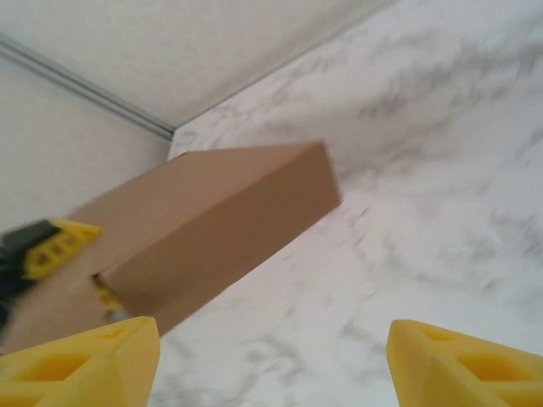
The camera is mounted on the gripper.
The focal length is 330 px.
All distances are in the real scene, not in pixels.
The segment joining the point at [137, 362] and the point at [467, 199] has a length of three hundred twenty-four millimetres.
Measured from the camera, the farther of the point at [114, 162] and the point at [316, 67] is the point at [114, 162].
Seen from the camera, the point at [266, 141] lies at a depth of five hundred seventy-three millimetres.
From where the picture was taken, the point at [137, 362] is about eighty-one millimetres away.
